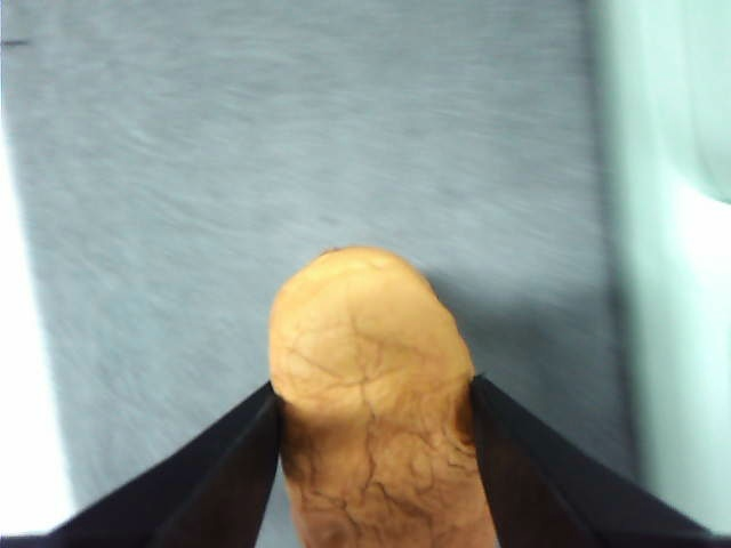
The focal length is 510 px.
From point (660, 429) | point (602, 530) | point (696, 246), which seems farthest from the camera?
point (660, 429)

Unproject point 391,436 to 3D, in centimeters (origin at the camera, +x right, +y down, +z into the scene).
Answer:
(0.4, 3.5, 11.0)

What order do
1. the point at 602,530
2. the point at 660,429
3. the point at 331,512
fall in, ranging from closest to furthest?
the point at 602,530
the point at 331,512
the point at 660,429

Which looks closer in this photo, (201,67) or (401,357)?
(401,357)

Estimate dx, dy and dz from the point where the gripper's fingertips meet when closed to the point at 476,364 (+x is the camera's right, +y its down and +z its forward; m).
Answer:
(0.039, 0.006, 0.076)

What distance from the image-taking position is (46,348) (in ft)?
0.58

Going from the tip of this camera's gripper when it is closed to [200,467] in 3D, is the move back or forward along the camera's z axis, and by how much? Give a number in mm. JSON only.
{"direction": "back", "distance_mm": 41}

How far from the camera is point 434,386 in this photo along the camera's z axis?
0.11m

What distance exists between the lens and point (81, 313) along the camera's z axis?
0.587 ft

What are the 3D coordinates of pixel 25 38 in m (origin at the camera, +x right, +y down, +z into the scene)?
(-0.118, -0.079, 0.173)

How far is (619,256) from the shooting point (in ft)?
0.64

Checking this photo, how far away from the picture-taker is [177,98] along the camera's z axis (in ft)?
0.59

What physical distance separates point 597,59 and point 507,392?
13.2 cm

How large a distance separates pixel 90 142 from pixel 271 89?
2.52 inches

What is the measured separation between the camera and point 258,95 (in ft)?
0.60

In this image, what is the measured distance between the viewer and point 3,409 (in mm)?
177

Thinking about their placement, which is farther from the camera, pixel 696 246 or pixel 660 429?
pixel 660 429

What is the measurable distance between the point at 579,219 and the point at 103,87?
7.08 inches

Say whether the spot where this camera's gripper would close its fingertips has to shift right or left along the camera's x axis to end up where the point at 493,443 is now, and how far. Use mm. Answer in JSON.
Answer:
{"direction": "right", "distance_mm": 22}

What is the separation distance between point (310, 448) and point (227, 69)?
0.14 m

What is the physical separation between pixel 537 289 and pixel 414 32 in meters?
0.11

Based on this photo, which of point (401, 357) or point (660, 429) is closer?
point (401, 357)

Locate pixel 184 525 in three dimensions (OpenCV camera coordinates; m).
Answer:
(-0.027, 0.036, 0.073)

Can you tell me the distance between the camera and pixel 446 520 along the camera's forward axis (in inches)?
4.33

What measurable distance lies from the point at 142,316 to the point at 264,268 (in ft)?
0.15

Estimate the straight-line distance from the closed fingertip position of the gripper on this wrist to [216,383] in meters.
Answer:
0.09

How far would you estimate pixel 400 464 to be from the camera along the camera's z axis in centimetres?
10.9
